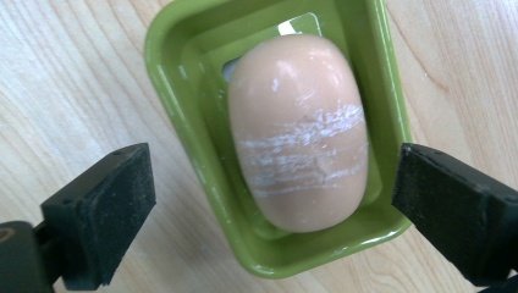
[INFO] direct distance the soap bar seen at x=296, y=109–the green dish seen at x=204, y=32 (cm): 5.5
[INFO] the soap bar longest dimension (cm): 8.8
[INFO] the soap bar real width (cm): 5.5
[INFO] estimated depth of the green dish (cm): 11.9
